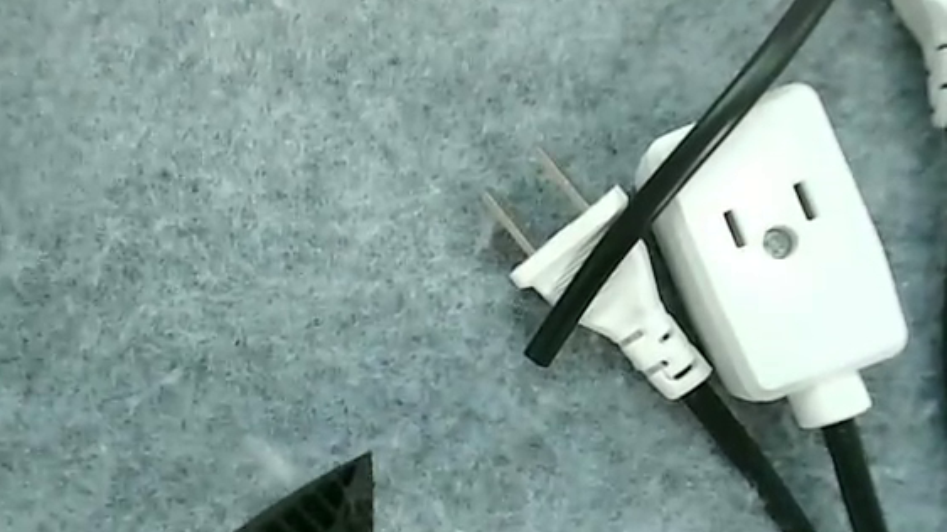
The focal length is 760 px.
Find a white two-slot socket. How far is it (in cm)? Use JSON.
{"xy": [769, 239], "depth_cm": 13.0}
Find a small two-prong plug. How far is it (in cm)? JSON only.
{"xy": [631, 315], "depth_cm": 13.8}
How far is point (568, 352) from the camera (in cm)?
14.9
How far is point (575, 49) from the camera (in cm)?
15.2
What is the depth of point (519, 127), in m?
0.15
